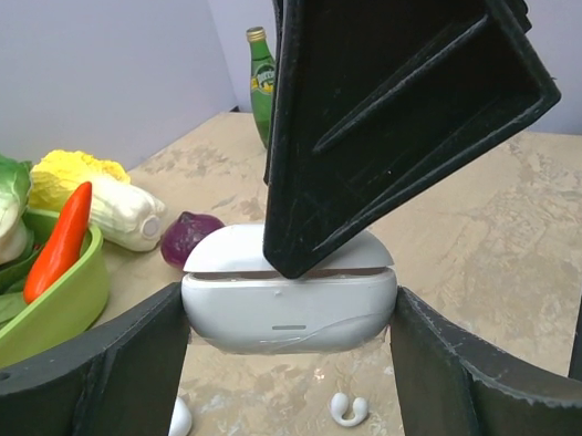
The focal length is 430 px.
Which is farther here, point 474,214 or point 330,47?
point 474,214

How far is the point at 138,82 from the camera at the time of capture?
0.767 metres

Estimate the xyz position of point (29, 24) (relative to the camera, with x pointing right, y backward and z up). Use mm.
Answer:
(-360, -614, 266)

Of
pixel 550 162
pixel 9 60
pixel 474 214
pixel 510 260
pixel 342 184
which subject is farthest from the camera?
pixel 9 60

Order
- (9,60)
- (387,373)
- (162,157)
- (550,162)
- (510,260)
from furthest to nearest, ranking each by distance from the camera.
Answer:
(162,157) → (9,60) → (550,162) → (510,260) → (387,373)

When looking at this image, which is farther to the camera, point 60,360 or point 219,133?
point 219,133

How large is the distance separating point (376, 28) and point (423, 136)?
28 millimetres

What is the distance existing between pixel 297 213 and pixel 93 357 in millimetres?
57

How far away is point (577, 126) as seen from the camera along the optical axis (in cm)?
60.8

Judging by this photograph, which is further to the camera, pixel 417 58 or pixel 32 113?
pixel 32 113

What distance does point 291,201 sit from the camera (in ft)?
0.368

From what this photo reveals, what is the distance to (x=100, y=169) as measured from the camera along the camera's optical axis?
58.6cm

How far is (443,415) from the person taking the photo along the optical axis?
0.286ft

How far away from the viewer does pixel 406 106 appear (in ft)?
0.334

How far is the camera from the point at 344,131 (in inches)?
4.07

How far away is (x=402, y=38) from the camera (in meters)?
0.096

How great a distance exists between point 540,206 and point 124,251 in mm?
505

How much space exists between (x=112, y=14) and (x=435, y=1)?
29.34 inches

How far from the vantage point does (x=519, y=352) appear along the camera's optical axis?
1.074ft

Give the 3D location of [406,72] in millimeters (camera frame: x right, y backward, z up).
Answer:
(26, -98, 33)

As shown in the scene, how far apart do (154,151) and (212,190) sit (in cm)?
23.0

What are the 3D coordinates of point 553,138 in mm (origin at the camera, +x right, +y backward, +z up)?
(363, -575, 109)
